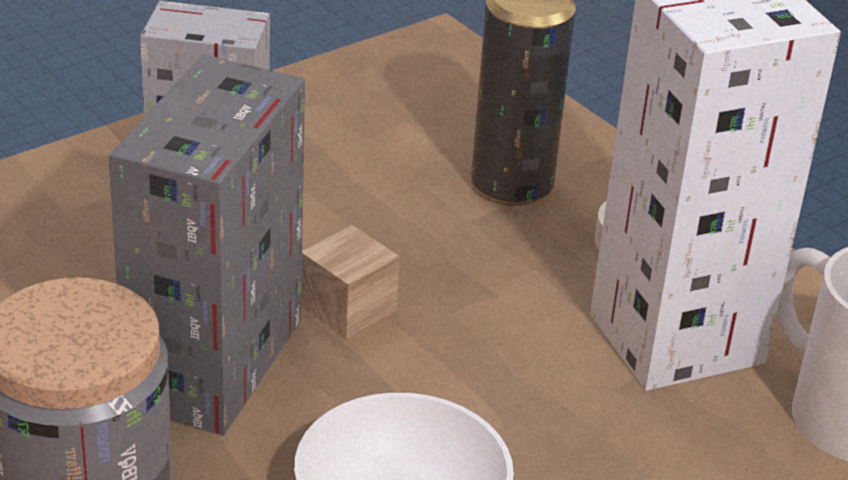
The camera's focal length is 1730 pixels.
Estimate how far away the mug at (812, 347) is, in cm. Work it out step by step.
Real size ≈ 10.3 cm
Endpoints: (812, 249), (812, 443)
Apparent size = 443 − 249 = 194 px
Distance = focal length × real size ÷ apparent size = 1730 × 10.3 ÷ 194 = 91.9 cm
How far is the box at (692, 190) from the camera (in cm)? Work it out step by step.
Real size ≈ 10.2 cm
Endpoints: (610, 178), (800, 206)
Apparent size = √((800 − 610)² + (206 − 178)²) = 192 px
Distance = focal length × real size ÷ apparent size = 1730 × 10.2 ÷ 192 = 91.9 cm
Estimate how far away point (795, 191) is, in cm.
89.6
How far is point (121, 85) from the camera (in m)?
2.317
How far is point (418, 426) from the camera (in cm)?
88.7
